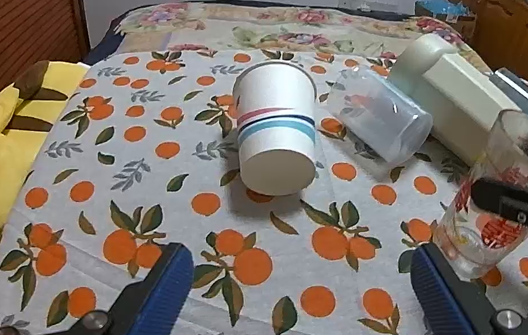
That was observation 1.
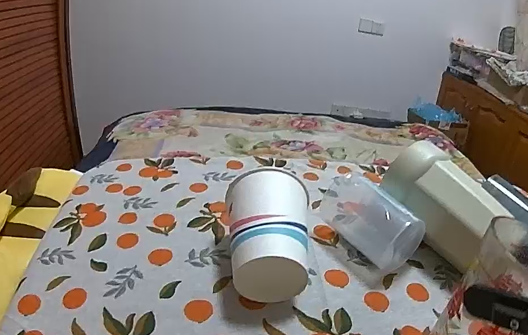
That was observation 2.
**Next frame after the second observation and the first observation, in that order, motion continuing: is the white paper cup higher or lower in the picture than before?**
higher

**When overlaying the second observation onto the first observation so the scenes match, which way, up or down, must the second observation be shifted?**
up

